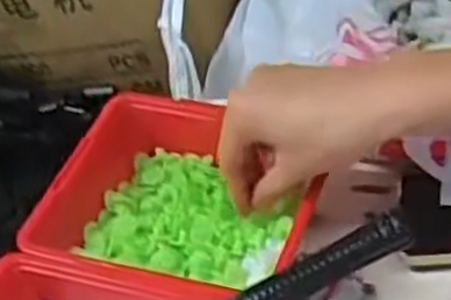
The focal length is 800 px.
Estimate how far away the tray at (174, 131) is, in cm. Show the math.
Endpoints: (44, 193), (320, 191)
Physical size ≈ 17.7 cm
Size in pixels = √((320 - 44)² + (193 - 191)²) = 276 px
Depth = focal length × physical size / size in pixels = 800 × 17.7 / 276 = 51.3 cm
